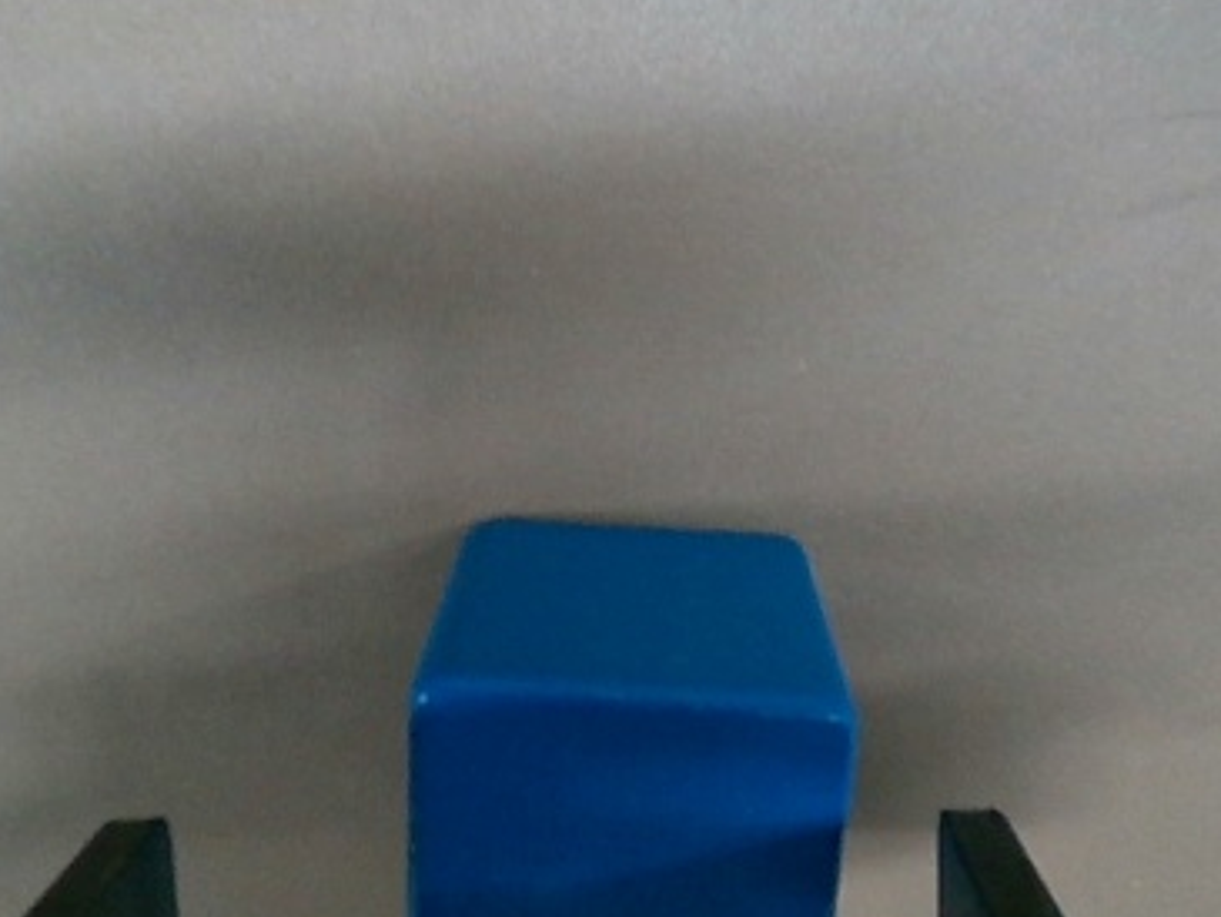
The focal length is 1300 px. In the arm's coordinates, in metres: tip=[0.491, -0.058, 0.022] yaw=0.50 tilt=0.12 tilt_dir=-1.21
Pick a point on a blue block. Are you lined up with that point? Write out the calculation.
Blue block: at (630, 788)
Where the gripper would land: (558, 834)
Error right in the picture ≈ 0.010 m
Error up in the picture ≈ 0.017 m
Picture right, in the arm's axes = (cos(yaw), sin(yaw)) = (cos(0.50), sin(0.50)) = (0.878, 0.479)
Picture up, in the arm's axes = (-sin(yaw), cos(yaw)) = (-0.479, 0.878)
Move = error right · picture right + error up · picture up = 0.010 · (0.878, 0.479) + 0.017 · (-0.479, 0.878) = (0.001, 0.020) m
New position = tip + move = (0.491, -0.058) + (0.001, 0.020) = (0.492, -0.038) m
Length of the move = √(0.001² + 0.020²) = 0.02002 m
Lined up (within 0.02 m)? 0.02002 ≥ 0.02, so no
